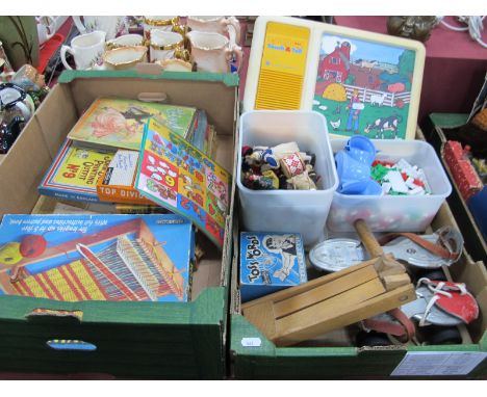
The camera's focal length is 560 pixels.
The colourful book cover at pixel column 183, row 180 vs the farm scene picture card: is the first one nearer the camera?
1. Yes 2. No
1. Yes
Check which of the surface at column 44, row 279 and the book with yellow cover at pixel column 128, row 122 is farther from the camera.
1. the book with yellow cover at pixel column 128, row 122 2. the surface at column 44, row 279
1. the book with yellow cover at pixel column 128, row 122
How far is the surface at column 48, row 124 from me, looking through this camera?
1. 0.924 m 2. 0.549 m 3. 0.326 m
1. 0.924 m
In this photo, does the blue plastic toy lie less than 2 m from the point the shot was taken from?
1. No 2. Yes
2. Yes
